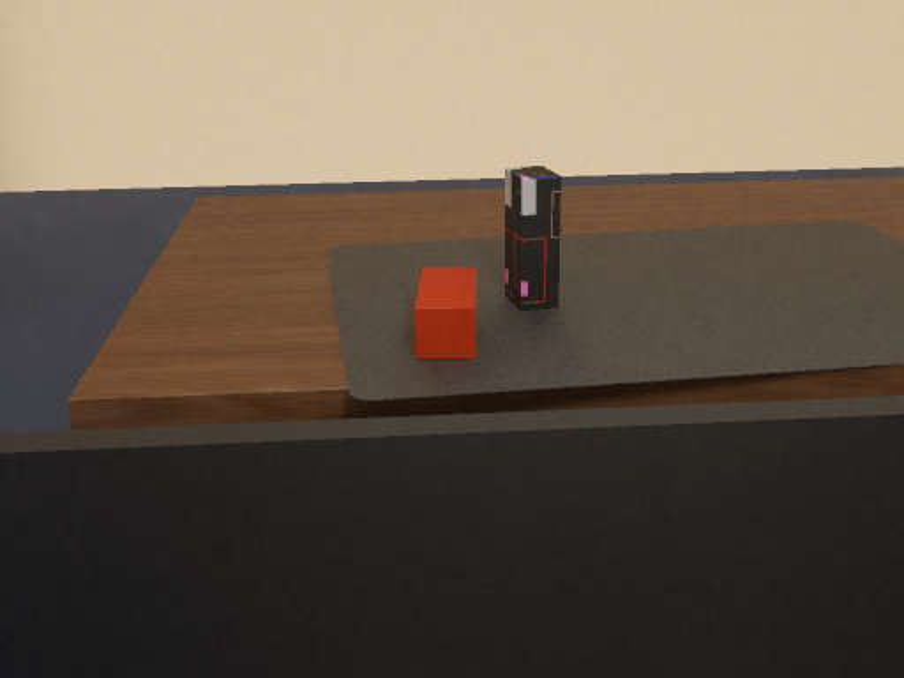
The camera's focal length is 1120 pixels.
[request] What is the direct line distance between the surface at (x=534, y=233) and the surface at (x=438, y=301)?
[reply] about 13.4 cm
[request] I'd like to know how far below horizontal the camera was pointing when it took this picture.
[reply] about 20°
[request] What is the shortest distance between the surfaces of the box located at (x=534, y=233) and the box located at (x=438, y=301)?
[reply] about 3.9 cm
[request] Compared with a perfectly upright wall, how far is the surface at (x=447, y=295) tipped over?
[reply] about 90°
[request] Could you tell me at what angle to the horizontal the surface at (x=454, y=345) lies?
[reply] about 90°
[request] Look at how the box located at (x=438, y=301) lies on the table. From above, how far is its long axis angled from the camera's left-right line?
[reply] about 89°
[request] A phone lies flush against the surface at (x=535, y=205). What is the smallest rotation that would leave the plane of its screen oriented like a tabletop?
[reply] about 90°
